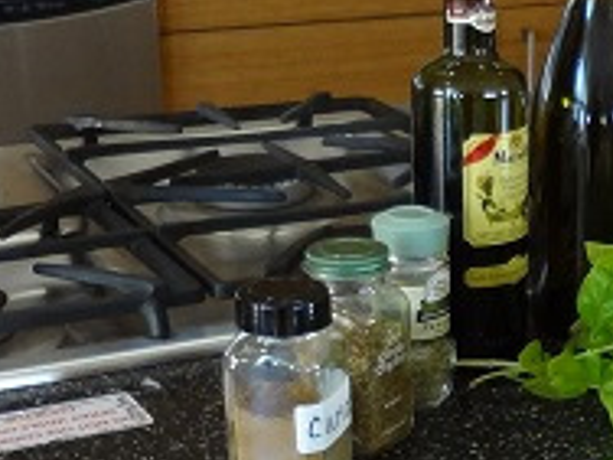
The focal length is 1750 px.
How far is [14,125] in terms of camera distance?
9.49 ft

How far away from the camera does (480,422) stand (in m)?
1.01

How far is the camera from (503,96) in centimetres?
103

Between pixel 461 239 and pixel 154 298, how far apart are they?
0.20 m

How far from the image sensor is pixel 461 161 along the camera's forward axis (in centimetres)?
104

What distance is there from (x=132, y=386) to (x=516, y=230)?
0.25 metres

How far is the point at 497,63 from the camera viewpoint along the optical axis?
3.36 ft

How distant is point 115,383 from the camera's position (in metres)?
1.08

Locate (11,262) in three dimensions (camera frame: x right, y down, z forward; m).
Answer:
(-0.19, 0.02, 1.24)

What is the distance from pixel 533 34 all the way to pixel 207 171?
1823 mm

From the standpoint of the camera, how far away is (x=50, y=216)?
1.30 m

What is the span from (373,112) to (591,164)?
54 centimetres

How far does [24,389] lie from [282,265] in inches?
7.5

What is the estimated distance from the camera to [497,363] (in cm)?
106

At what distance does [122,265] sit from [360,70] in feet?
6.08

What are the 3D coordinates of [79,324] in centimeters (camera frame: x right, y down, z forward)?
(-14, 6, 115)

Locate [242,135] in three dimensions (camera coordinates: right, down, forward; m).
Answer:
(-0.05, -0.08, 1.54)

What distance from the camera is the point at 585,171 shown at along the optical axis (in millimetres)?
1095
